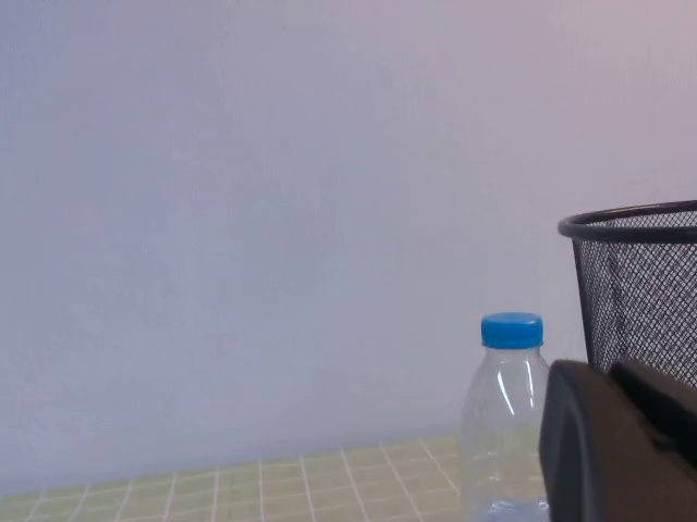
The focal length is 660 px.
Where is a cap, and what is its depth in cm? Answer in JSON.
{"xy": [512, 331], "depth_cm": 34.2}
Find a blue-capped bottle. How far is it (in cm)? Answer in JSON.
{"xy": [502, 484], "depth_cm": 34.2}
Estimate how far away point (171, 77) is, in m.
0.721
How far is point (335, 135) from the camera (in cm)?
75.3
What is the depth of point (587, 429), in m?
0.080
